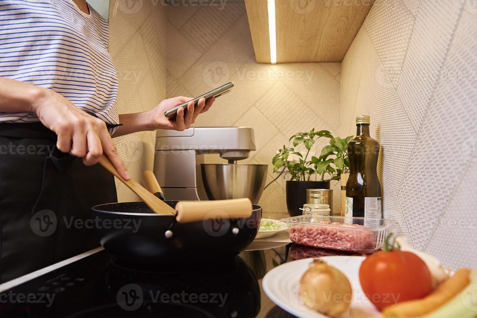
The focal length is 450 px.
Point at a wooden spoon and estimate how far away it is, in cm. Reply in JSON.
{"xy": [138, 189], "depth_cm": 72.8}
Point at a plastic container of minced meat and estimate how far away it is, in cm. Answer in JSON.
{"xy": [339, 232], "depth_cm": 83.5}
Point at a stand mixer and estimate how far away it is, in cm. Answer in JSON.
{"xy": [210, 176], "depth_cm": 140.5}
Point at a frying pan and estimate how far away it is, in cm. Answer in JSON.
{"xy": [176, 231], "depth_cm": 63.5}
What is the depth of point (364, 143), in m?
0.982
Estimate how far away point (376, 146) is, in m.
0.973
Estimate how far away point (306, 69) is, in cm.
173.8
